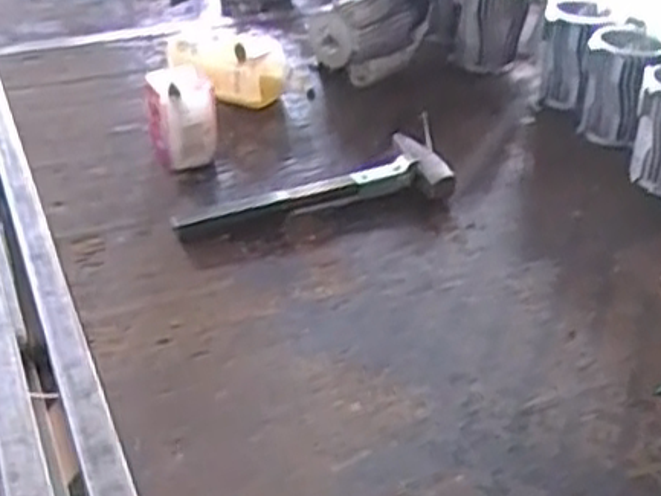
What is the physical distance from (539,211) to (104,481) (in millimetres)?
592

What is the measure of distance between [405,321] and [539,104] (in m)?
0.497

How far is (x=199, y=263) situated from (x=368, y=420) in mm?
286

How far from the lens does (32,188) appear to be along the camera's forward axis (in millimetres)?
1173

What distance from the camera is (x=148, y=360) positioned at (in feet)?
3.016

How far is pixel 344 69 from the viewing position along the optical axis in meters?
1.356

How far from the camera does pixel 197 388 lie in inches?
35.11

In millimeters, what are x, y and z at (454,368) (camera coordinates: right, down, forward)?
(119, 116, 907)

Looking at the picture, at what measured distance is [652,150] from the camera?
112.9 centimetres

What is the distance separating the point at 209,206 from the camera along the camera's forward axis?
1.094m

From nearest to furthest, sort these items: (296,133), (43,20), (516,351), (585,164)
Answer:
(516,351) < (585,164) < (296,133) < (43,20)

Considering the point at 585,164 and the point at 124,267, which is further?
the point at 585,164

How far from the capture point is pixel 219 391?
0.890 m

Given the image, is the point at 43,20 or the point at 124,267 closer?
the point at 124,267

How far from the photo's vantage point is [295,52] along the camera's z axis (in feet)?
4.558

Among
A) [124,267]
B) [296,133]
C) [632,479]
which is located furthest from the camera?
[296,133]

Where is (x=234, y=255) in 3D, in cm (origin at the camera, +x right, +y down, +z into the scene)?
(-10.6, 0.8, 104.4)

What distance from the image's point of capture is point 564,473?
80.2 cm

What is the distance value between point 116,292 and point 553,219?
50.3 cm

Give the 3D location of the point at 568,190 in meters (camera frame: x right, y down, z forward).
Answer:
(0.289, -0.070, 1.143)

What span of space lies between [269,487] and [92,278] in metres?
0.364

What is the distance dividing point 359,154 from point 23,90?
1.632 ft

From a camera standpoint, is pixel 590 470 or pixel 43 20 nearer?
pixel 590 470
